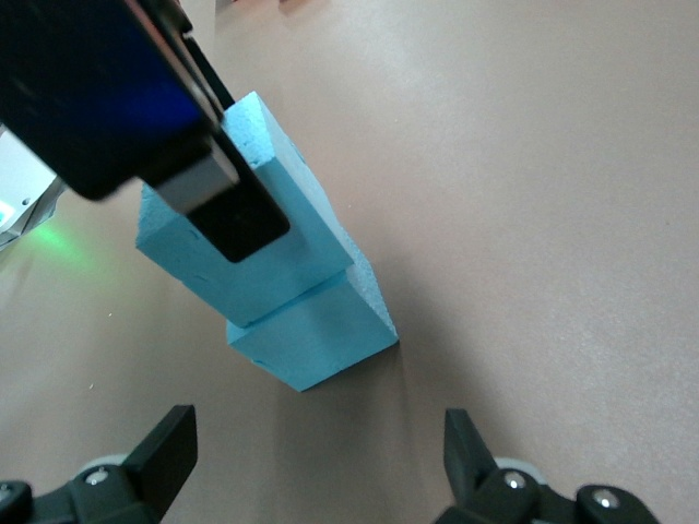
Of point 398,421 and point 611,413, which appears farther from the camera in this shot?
point 398,421

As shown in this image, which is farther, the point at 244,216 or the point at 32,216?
the point at 32,216

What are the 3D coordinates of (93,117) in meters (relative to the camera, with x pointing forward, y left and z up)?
(0.086, 0.053, 0.030)

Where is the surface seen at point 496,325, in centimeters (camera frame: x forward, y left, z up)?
(20.3, -6.9, -3.0)

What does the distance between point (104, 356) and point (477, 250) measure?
0.971ft

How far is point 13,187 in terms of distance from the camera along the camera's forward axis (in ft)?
1.920

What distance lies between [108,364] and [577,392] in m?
0.320

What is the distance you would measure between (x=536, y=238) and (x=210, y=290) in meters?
0.164

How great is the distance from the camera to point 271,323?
188 millimetres

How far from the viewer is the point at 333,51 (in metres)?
0.476

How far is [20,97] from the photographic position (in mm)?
81

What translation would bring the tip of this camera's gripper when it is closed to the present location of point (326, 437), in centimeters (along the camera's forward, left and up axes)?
(4.5, 0.2, -2.6)

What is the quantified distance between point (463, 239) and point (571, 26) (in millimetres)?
203

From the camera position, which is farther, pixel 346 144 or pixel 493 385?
pixel 346 144

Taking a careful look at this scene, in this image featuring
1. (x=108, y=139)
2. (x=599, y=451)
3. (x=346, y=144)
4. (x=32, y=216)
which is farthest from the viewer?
(x=32, y=216)

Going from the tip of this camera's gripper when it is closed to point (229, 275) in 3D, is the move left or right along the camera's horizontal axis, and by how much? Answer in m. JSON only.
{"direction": "left", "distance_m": 0.037}

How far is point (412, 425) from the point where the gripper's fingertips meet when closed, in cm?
5.1

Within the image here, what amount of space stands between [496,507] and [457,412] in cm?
4.8

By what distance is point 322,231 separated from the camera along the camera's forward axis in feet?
0.536

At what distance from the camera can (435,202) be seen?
0.883 ft

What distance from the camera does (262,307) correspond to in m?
0.183

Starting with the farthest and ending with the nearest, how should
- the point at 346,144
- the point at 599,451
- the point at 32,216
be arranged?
the point at 32,216, the point at 346,144, the point at 599,451

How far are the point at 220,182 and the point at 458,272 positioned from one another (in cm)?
15.5

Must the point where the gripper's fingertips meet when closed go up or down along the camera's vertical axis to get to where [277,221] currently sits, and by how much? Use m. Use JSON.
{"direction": "up", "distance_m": 0.073}

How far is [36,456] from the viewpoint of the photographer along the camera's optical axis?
0.298 meters

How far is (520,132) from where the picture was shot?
27.1cm

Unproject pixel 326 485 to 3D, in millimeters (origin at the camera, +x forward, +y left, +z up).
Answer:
(195, 12, -103)
